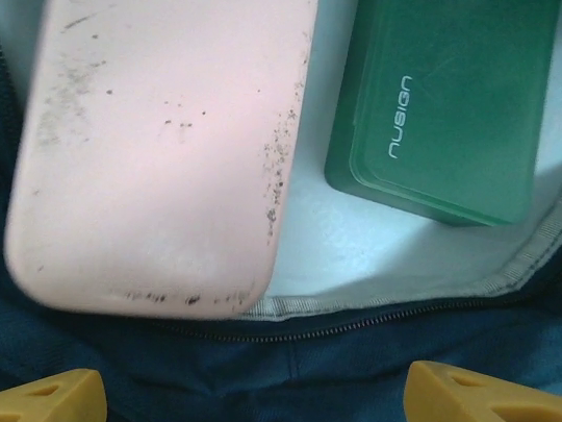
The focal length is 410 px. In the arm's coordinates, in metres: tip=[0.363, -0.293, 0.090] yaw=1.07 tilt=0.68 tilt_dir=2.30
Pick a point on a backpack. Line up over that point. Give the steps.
Backpack: pixel (250, 403)
Spot straight below the gripper: (218, 361)
Gap right in the picture ≈ 0.010 m
Gap up in the picture ≈ -0.015 m
Picture right, in the arm's axes = (cos(yaw), sin(yaw)) = (cos(1.07), sin(1.07)) = (0.480, 0.877)
Picture up, in the arm's axes = (-sin(yaw), cos(yaw)) = (-0.877, 0.480)
Move = gap right · picture right + gap up · picture up = 0.010 · (0.480, 0.877) + (-0.015) · (-0.877, 0.480) = (0.018, 0.002) m
Target = tip + move = (0.363, -0.293) + (0.018, 0.002) = (0.381, -0.291) m
Distance to move = √(0.018² + 0.002²) = 0.018 m
Lined up before moving (within 0.02 m)? 0.018 < 0.02, so yes
